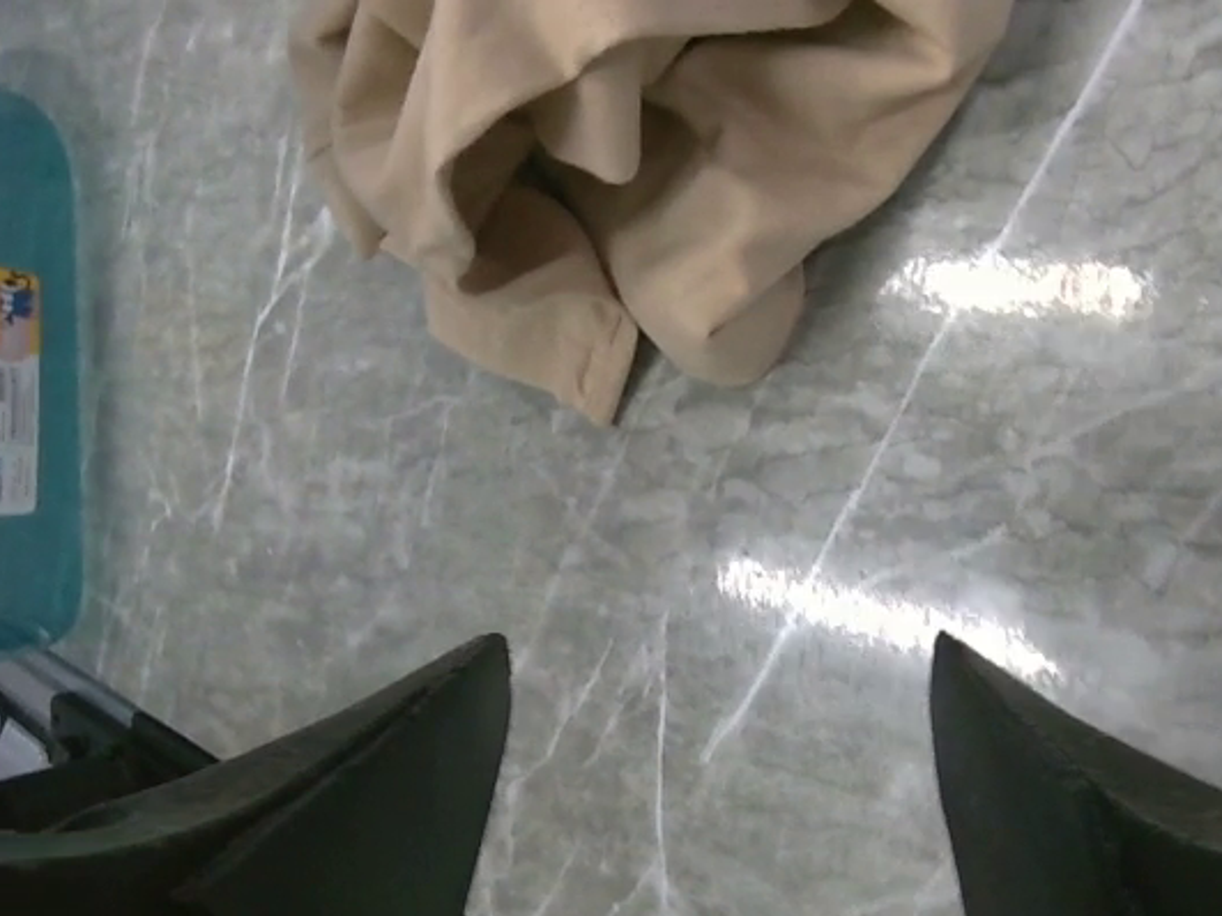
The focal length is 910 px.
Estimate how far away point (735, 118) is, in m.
0.214
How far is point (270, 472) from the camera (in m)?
0.399
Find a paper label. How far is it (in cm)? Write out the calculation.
Position in the image: (17, 309)
Endpoints: (17, 272), (17, 514)
Span in the image = 514 − 272 = 242 px
True span ≈ 12.4 cm
Distance from the camera = focal length × true span ÷ span in the image = 910 × 12.4 ÷ 242 = 46.6 cm
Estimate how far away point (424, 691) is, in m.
0.117
